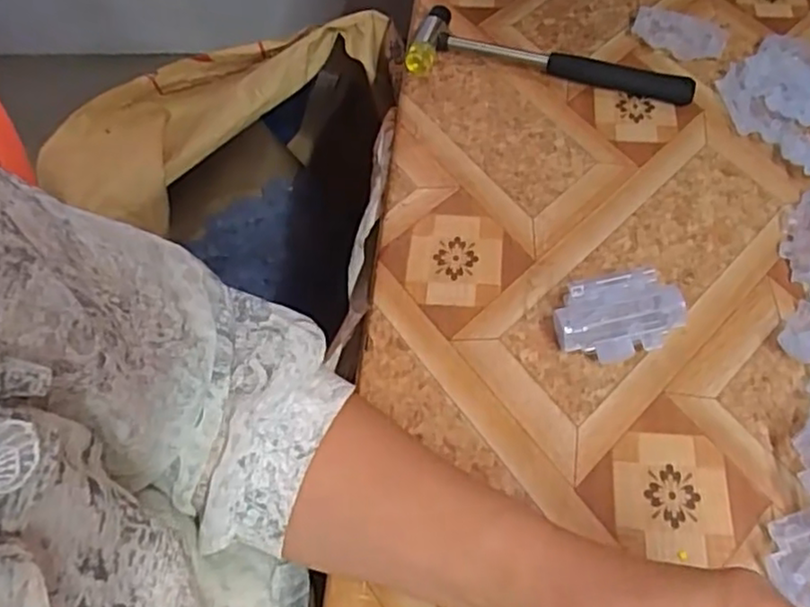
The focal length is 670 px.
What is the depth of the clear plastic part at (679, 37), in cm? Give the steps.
Edges: (632, 22), (725, 48)
True size across the line of sight ≈ 7.5 cm
Apparent size = √((725 - 632)² + (48 - 22)²) = 97 px
Distance from the camera = focal length × true size / apparent size = 670 × 7.5 / 97 = 51.8 cm
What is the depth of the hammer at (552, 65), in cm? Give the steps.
Edges: (408, 45), (693, 80)
True size across the line of sight ≈ 21.5 cm
Apparent size = √((693 - 408)² + (80 - 45)²) = 287 px
Distance from the camera = focal length × true size / apparent size = 670 × 21.5 / 287 = 50.2 cm
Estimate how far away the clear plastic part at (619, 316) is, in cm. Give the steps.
Edges: (555, 330), (686, 304)
True size across the line of sight ≈ 7.6 cm
Apparent size = √((686 - 555)² + (330 - 304)²) = 134 px
Distance from the camera = focal length × true size / apparent size = 670 × 7.6 / 134 = 38.0 cm
